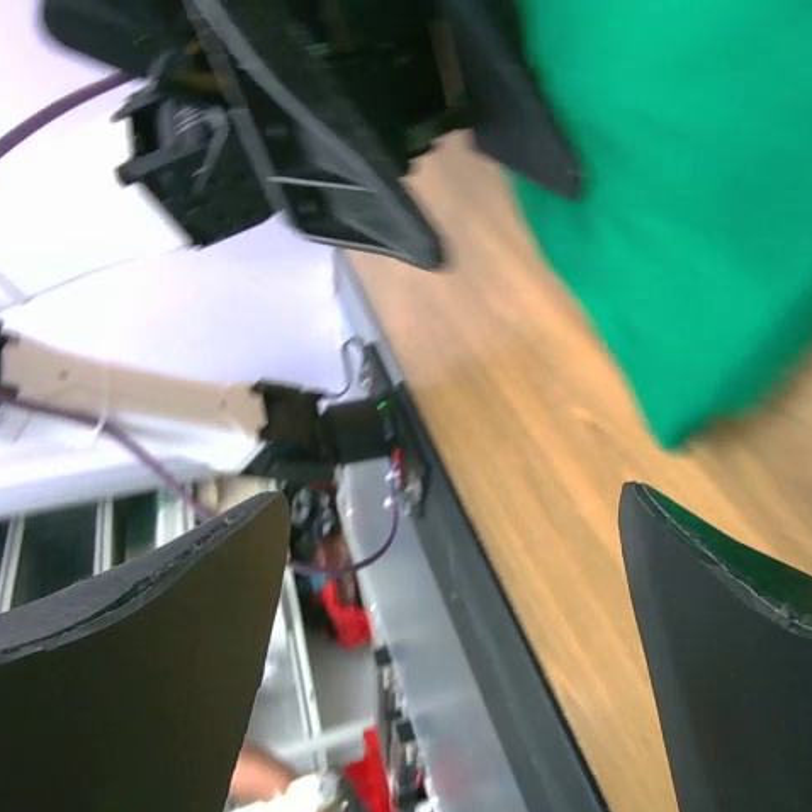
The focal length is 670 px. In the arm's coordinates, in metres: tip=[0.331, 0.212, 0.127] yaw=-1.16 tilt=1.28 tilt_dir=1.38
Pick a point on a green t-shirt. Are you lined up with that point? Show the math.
Green t-shirt: at (768, 143)
Going straight down, the gripper lands at: (803, 441)
Offset right in the picture ≈ -0.008 m
Offset up in the picture ≈ 0.076 m
Picture right, in the arm's axes = (cos(yaw), sin(yaw)) = (cos(-1.16), sin(-1.16)) = (0.399, -0.917)
Picture up, in the arm's axes = (-sin(yaw), cos(yaw)) = (0.917, 0.399)
Move = offset right * picture right + offset up * picture up = -0.008 * (0.399, -0.917) + 0.076 * (0.917, 0.399) = (0.067, 0.038) m
New position = tip + move = (0.331, 0.212) + (0.067, 0.038) = (0.398, 0.250) m
Distance to move = sqrt(0.067^2 + 0.038^2) = 0.077 m
Lined up (within 0.02 m)? 0.077 >= 0.02, so no
